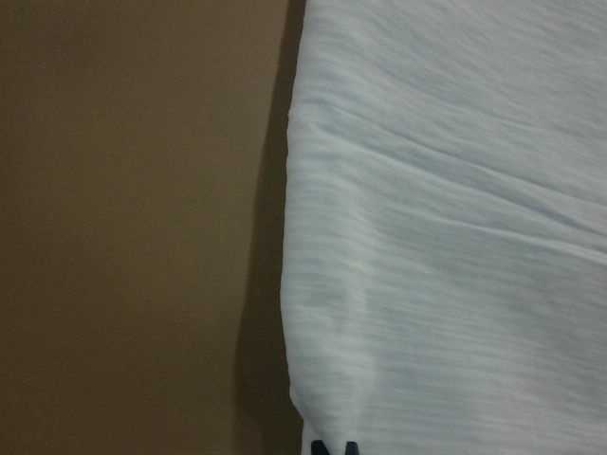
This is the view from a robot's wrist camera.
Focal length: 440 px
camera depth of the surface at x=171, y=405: 16 cm
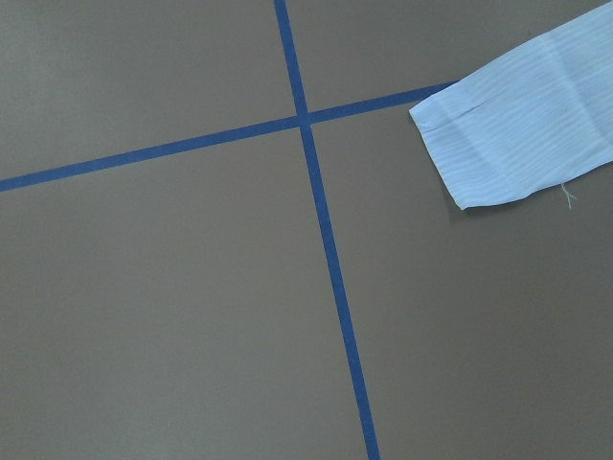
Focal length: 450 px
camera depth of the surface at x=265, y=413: 36 cm
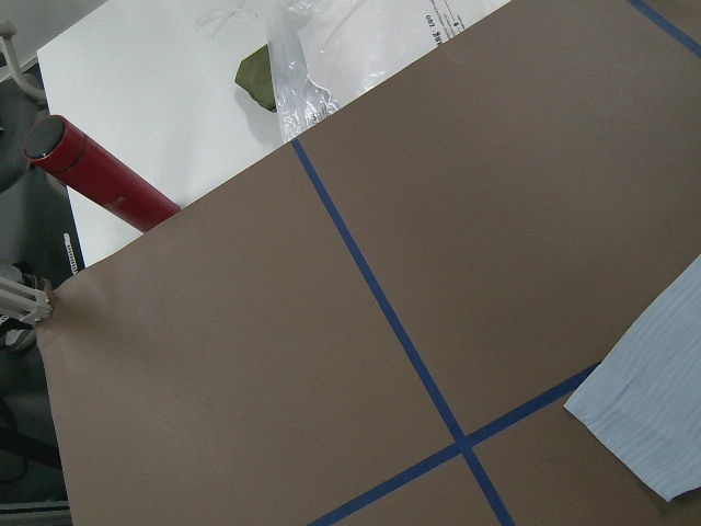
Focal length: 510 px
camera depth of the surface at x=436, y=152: 56 cm
